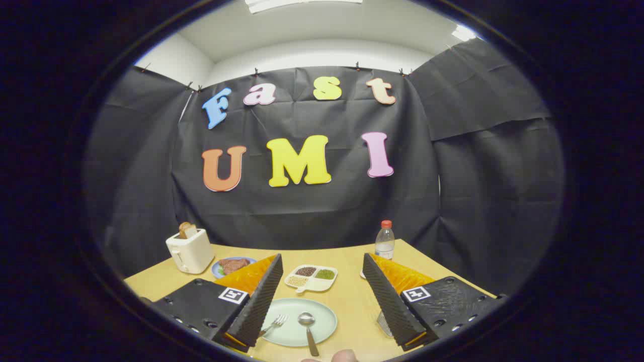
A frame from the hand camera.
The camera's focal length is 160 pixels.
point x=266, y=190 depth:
86.0 centimetres
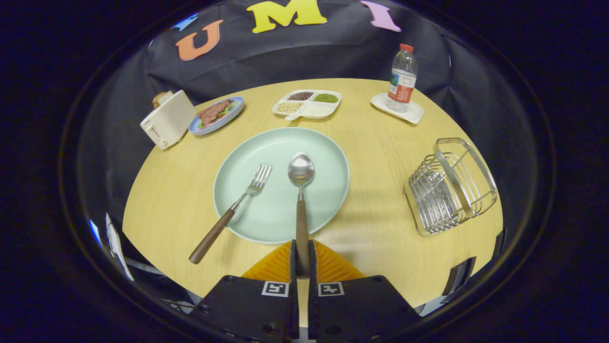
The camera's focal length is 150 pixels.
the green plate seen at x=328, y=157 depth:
23.0 centimetres
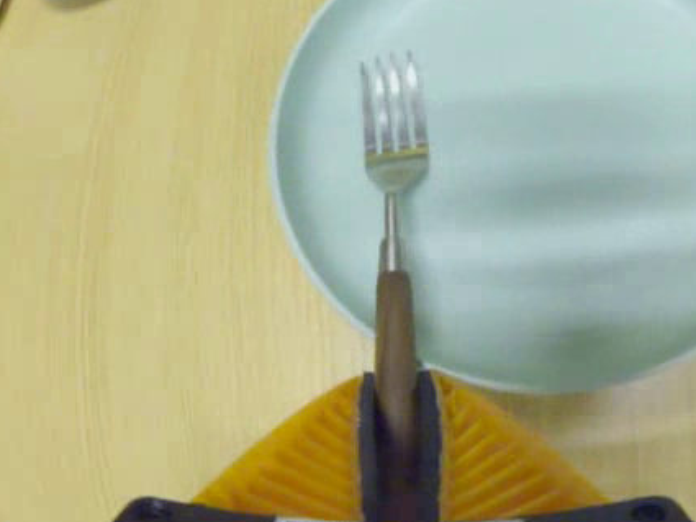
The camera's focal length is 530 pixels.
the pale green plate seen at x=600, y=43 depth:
17.2 centimetres
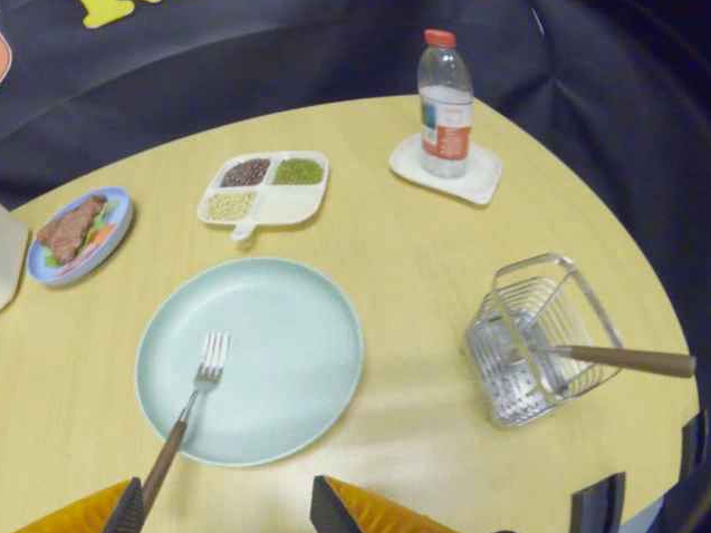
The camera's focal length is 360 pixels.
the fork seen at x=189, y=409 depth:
23.3 centimetres
